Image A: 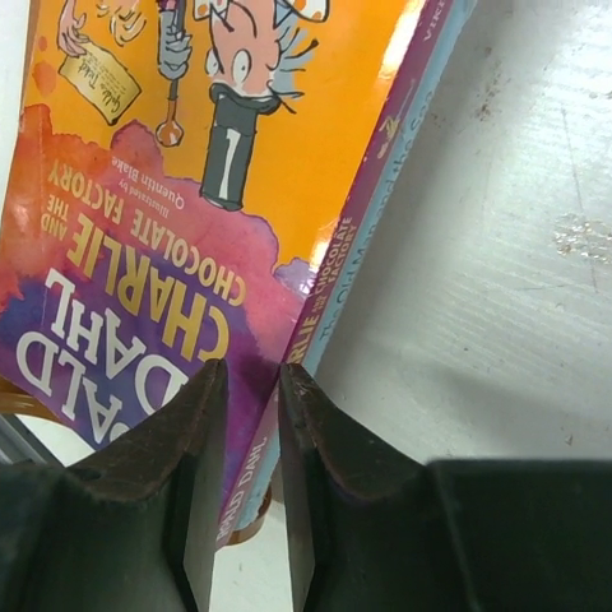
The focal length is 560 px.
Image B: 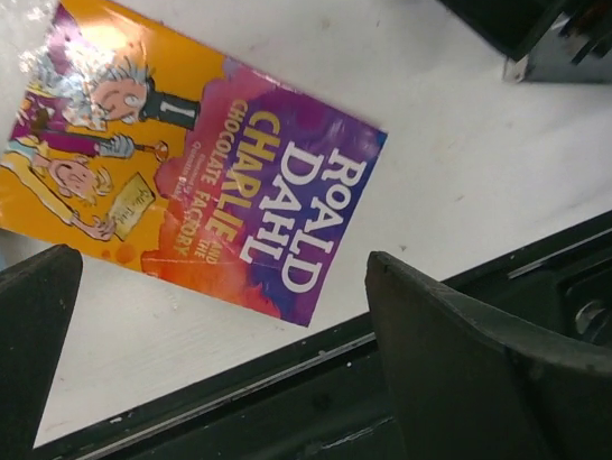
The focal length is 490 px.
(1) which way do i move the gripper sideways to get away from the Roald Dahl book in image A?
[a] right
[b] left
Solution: a
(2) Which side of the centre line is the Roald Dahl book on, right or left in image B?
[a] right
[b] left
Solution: b
